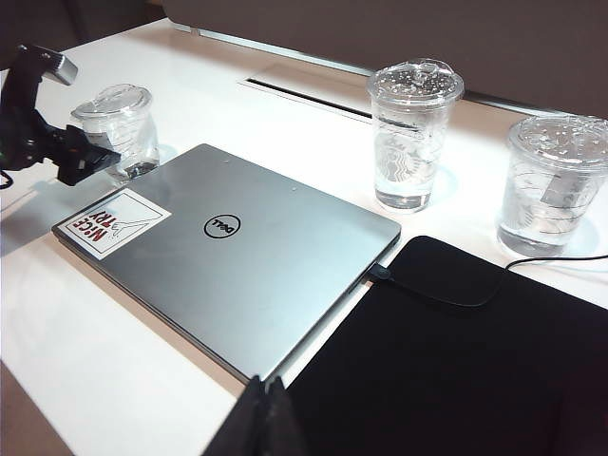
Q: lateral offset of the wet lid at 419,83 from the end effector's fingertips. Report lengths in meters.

Right by 0.110 meters.

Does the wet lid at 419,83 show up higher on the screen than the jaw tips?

Yes.

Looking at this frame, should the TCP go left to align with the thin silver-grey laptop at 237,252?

Yes.

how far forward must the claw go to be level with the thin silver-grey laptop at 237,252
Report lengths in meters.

About 0.297 meters.

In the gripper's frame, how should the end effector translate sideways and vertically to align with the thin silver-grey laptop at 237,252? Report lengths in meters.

Left by 0.070 meters / down by 0.170 meters.

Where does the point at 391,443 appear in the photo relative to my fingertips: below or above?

Below.

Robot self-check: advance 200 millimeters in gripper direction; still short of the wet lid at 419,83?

Yes.

